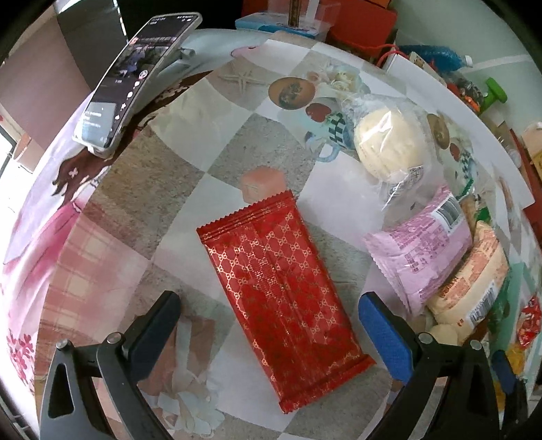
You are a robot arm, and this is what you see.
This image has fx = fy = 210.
Check whether the distance from the camera to the spot at column 122, row 278 exceeds 18 cm. Return a boolean.
Answer:
False
Check whether the distance from the camera to the spot at column 286, row 113 exceeds 30 cm. Return a boolean.
Answer:
False
Check whether the distance from the camera to the spot at column 381, row 146 exceeds 5 cm. Return a boolean.
Answer:
True
Check whether the distance from the camera to the spot at column 169, row 128 exceeds 9 cm. Return a boolean.
Answer:
True
Check whether the distance from the camera to the spot at column 283, row 216 exceeds 20 cm. Return a boolean.
Answer:
False
Check whether the distance from the camera to the spot at column 394, row 242 exceeds 4.5 cm. Return a boolean.
Answer:
True
Looking at this photo, what's the depth of the spot at column 147, row 248?
Answer:
11.0 cm.
How far off is the spot at column 169, row 128 from the spot at column 286, row 113?
Answer:
9.2 cm.
